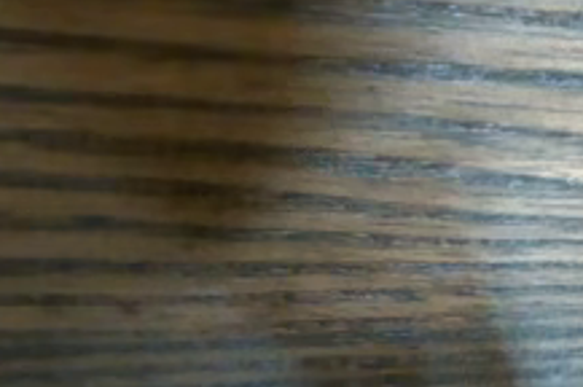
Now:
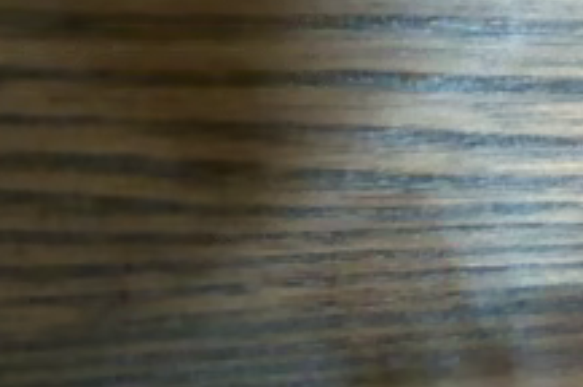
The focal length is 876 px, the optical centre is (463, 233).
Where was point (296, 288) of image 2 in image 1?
[466, 298]
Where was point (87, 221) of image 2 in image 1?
[262, 218]
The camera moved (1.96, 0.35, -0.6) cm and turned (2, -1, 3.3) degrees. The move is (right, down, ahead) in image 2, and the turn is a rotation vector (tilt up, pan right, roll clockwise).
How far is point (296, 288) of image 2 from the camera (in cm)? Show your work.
Match in image 1: (466, 298)
Lens distortion: small
With the camera's turn undone = (466, 298) rotated by (-2, 1, -3.3) degrees = (486, 328)
Shift in x = 486 - 296 = 190 px
Pixels from centre = 486 - 463 = 23 px
Depth = (focal length * move right - pixels from centre * move ahead) / shift = (876 * 1.96 - 23 * (-0.6)) / 190 = (1716.96 - (-13.8)) / 190 = 1730.76 / 190 = 9.1 cm
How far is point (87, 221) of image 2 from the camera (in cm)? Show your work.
Match in image 1: (262, 218)
Lens distortion: small
With the camera's turn undone = (262, 218) rotated by (-2, 1, -3.3) degrees = (278, 260)
Shift in x = 278 - 87 = 191 px
Pixels from centre = 278 - 463 = -185 px
Depth = (focal length * move right - pixels from centre * move ahead) / shift = (876 * 1.96 - (-185) * (-0.6)) / 191 = (1716.96 - 111) / 191 = 1605.96 / 191 = 8.4 cm
